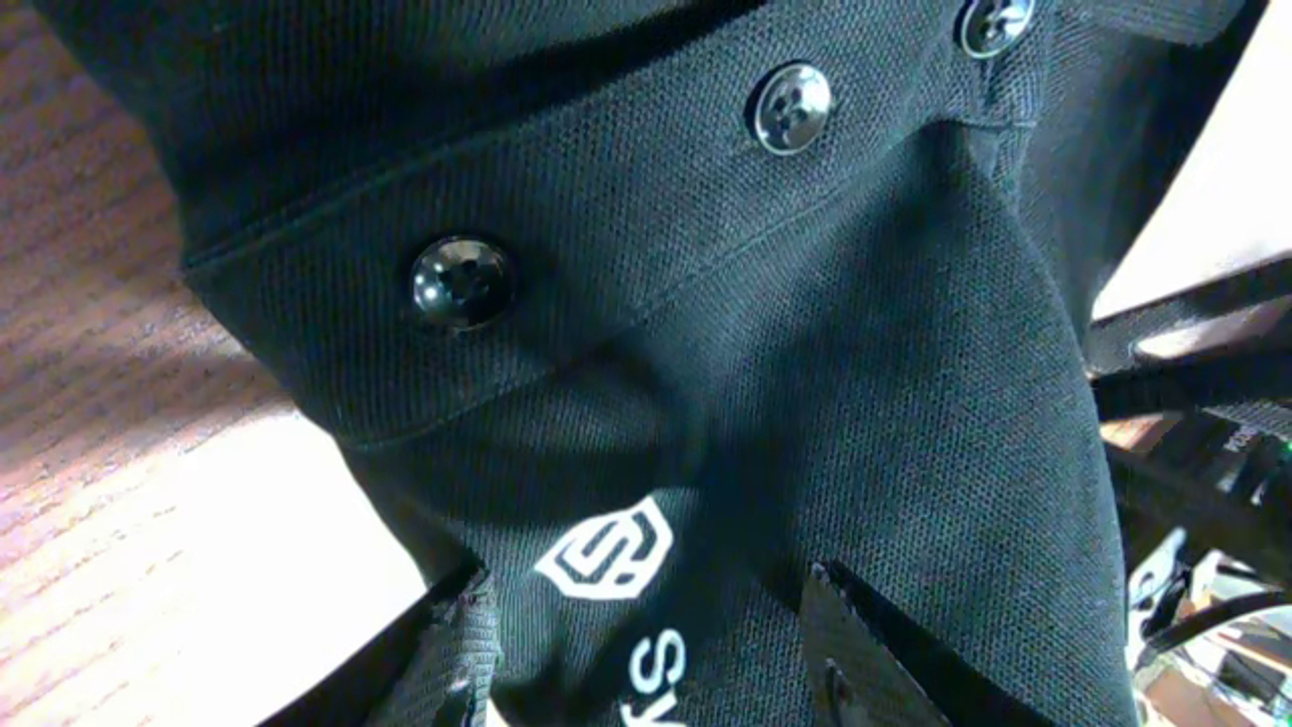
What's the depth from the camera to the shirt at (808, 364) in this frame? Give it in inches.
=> approximately 4.0 inches
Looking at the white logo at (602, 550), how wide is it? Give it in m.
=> approximately 0.019 meters
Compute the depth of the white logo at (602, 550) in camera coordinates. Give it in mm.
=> approximately 97 millimeters
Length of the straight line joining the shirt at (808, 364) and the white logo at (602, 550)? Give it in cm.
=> approximately 4.2 centimeters
